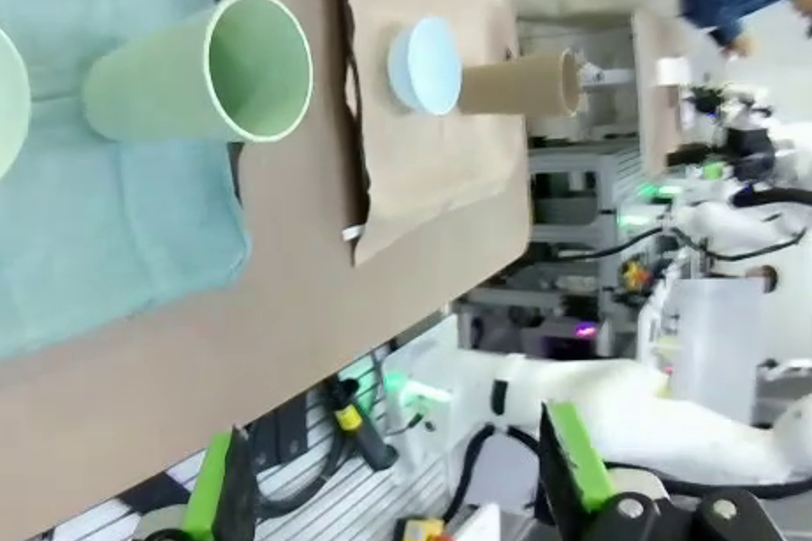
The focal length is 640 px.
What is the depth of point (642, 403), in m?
0.828
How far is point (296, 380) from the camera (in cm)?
63.0
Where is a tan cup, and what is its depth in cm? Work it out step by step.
Pixel: (535, 85)
Edge pixels: (520, 57), (520, 115)
Size in pixels = 115 - 57 = 58 px
True size ~ 7.7 cm
Distance = focal length * true size / size in pixels = 640 * 7.7 / 58 = 85.0 cm
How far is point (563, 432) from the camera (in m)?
0.115
